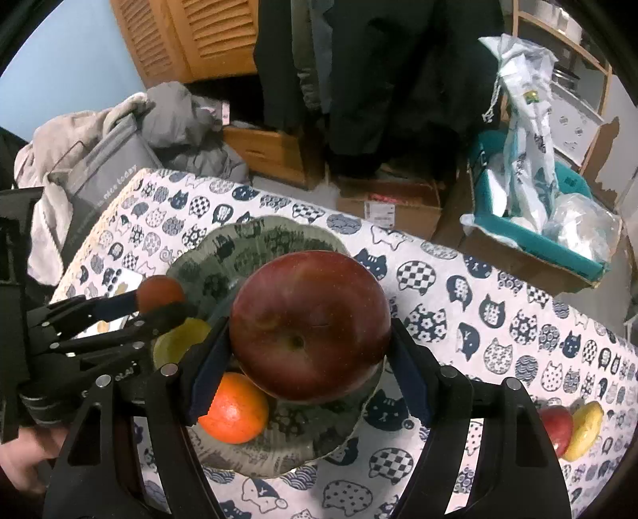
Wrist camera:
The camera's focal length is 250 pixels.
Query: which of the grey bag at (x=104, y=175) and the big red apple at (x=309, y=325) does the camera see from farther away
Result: The grey bag.
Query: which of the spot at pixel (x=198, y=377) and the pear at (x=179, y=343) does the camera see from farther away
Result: The pear at (x=179, y=343).
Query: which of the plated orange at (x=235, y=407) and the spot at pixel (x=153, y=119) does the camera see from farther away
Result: The spot at pixel (x=153, y=119).
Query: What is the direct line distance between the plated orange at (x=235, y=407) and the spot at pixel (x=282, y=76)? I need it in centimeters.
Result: About 53.8 centimeters.
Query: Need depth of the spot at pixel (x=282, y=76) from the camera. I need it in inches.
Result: About 15.7 inches.
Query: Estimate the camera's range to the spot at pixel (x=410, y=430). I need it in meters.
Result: About 0.156 meters.
